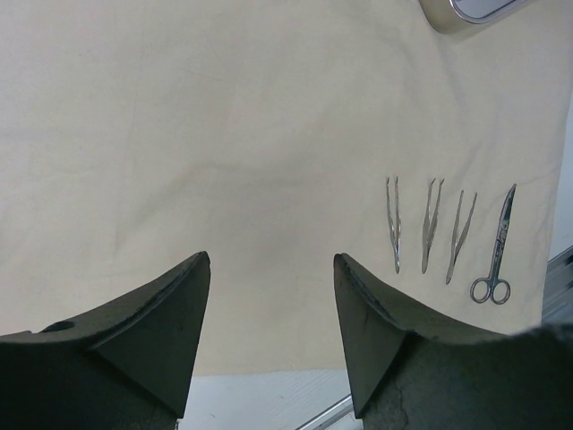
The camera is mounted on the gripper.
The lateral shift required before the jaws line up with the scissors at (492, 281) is 239 millimetres right.
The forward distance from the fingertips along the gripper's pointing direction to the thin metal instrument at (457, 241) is 143 millimetres.
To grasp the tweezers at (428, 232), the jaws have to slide right.
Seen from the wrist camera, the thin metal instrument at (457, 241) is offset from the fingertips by 189 millimetres right.
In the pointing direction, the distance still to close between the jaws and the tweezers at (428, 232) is 145 millimetres.
